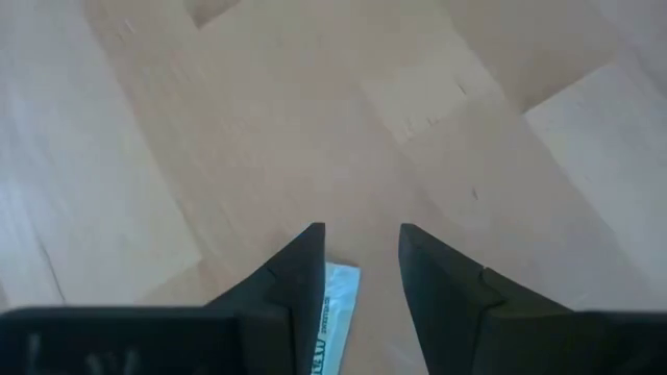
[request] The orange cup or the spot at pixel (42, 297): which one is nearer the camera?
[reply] Not in view.
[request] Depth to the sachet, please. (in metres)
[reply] Approx. 0.122 m.
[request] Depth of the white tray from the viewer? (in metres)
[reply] Not in the image.
